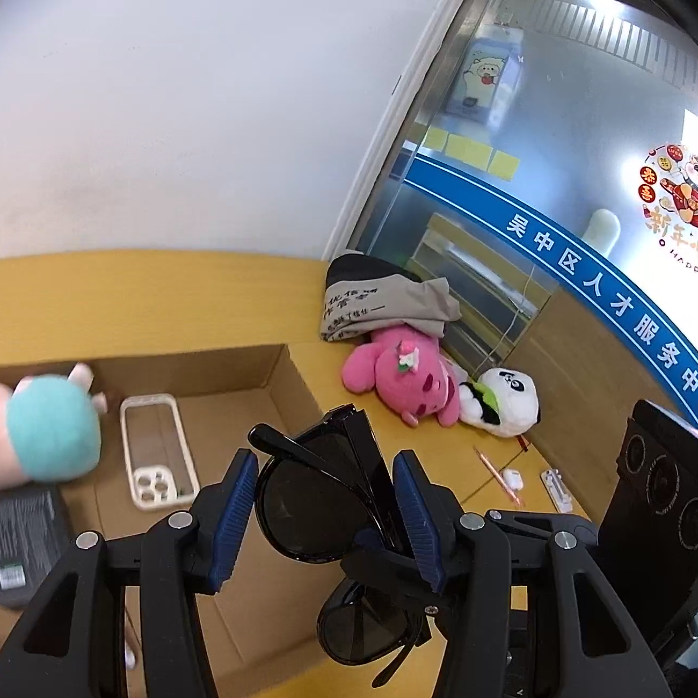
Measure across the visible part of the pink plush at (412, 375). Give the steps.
Physical span ≈ 21.8 cm
Edge pixels: (360, 345), (459, 403)
Apparent span = √((459 − 360)² + (403 − 345)²) = 115 px
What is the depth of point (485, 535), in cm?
7.1
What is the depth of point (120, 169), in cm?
52.1
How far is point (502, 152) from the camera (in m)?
0.618
